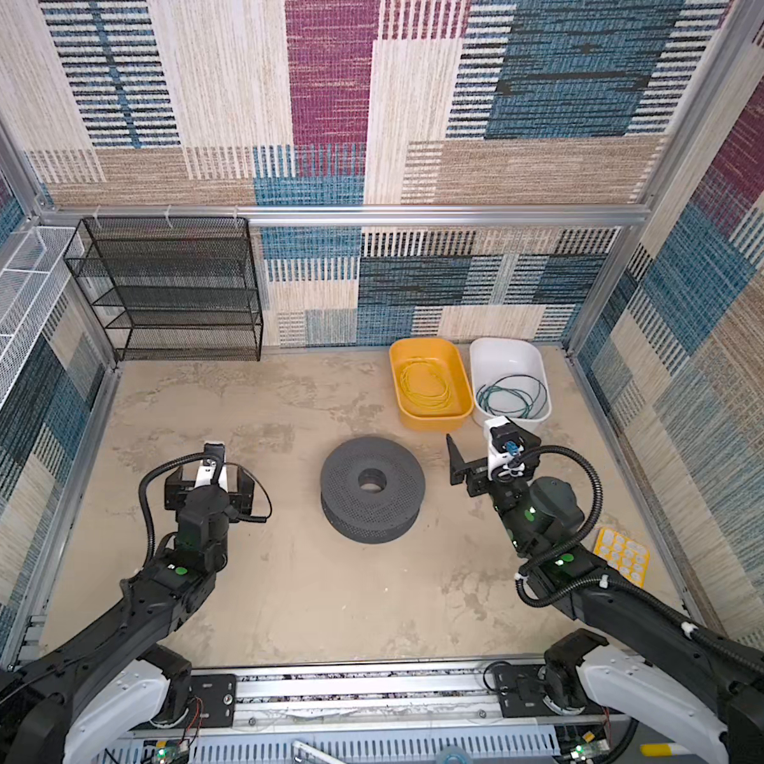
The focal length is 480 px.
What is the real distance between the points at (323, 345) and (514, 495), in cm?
70.2
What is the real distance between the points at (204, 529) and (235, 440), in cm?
44.5
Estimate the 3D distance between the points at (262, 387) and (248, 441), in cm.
16.3
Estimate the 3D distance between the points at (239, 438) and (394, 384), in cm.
36.2
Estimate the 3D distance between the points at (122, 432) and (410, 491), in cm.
65.6
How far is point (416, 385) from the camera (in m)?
1.14
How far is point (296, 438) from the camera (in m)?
1.08
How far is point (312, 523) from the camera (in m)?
0.93
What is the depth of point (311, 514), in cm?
93.7
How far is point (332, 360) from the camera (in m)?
1.21
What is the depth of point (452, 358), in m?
1.16
